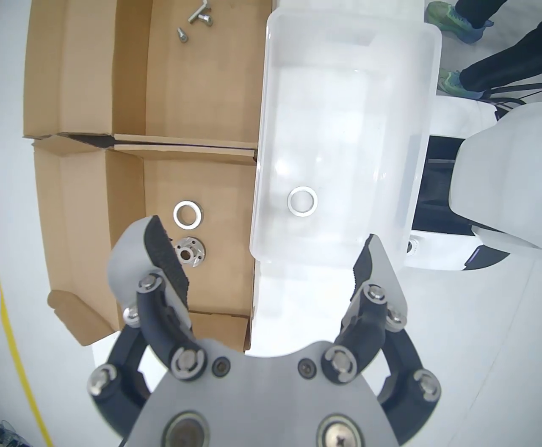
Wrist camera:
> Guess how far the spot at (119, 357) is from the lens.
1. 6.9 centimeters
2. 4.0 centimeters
1. 6.9 centimeters
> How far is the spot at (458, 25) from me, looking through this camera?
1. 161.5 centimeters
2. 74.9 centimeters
2. 74.9 centimeters
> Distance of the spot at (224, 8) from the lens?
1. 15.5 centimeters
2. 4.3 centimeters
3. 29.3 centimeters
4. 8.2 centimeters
3. 29.3 centimeters
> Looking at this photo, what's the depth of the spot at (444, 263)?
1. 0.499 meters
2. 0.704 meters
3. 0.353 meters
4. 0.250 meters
2. 0.704 meters
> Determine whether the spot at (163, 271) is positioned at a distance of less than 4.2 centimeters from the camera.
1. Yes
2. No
2. No
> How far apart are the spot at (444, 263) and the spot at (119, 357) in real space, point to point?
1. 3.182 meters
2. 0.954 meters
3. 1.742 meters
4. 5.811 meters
2. 0.954 meters
